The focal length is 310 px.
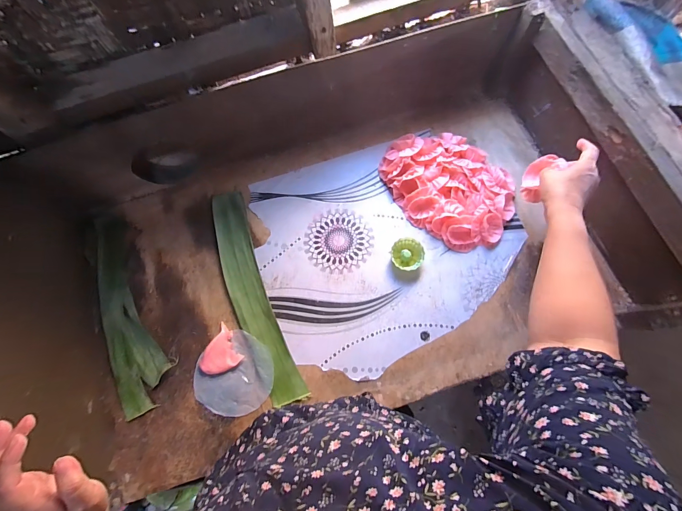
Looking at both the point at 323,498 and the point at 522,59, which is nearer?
the point at 323,498

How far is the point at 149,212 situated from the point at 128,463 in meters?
0.459

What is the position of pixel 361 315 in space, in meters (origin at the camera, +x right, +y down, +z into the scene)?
(0.038, 0.109, 0.567)

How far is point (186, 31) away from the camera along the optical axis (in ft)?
1.901

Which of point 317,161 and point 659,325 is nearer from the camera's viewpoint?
point 659,325

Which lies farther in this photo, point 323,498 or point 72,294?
point 72,294

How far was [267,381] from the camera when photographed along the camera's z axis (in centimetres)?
54.1

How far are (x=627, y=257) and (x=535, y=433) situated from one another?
47.3cm

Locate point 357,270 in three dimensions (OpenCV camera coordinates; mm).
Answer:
(30, 29, 590)

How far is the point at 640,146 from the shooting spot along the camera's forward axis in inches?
16.90

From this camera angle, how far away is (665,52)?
1.757 feet

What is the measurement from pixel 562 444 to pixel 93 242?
2.564ft

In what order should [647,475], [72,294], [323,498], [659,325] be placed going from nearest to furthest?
[647,475] < [323,498] < [659,325] < [72,294]

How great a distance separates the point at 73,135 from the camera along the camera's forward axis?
546mm

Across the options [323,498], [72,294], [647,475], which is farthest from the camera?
[72,294]

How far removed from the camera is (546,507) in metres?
0.172

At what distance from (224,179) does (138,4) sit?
0.307 metres

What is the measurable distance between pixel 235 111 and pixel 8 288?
1.484 ft

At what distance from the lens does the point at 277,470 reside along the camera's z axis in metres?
0.283

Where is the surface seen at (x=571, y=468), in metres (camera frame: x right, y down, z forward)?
(0.140, 0.129, 0.188)

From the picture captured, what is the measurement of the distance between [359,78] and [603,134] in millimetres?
399

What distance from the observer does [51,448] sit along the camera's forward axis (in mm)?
440

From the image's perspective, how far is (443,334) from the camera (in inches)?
21.65
